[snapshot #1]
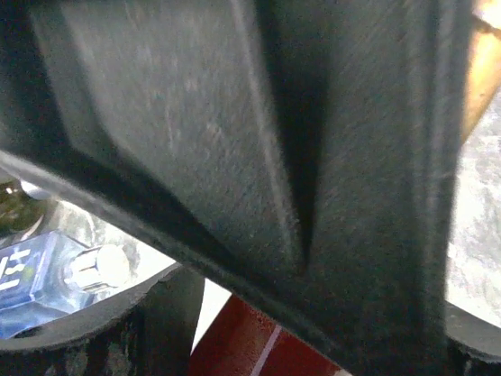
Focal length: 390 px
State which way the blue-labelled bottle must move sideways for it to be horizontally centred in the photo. right
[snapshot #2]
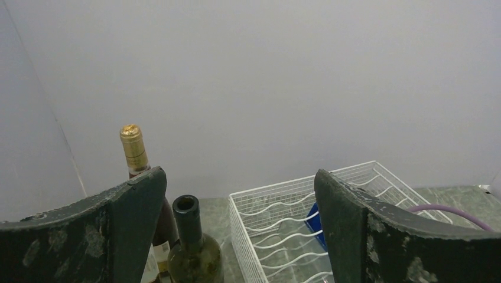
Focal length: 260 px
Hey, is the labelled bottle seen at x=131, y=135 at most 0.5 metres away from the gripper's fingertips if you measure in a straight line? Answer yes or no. yes
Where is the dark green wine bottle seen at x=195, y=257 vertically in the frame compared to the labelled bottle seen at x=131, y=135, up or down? down
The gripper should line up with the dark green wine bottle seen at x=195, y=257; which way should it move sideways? left
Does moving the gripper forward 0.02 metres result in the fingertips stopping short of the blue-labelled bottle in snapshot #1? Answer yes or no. yes
